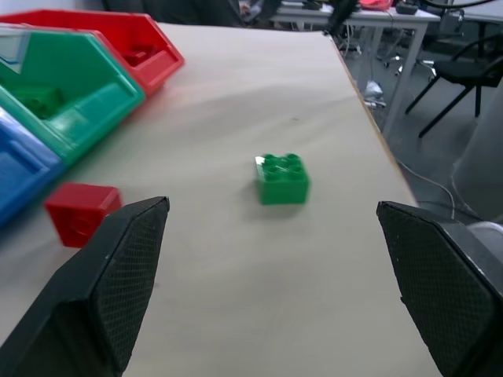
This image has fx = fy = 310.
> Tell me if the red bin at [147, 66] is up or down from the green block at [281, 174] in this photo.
up
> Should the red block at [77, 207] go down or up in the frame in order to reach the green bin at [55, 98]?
up
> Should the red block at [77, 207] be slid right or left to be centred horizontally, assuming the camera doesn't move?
right
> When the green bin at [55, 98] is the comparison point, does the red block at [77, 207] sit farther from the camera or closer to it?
closer
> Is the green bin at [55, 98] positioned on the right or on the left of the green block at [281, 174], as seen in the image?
left
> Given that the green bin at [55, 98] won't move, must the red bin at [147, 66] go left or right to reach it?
left
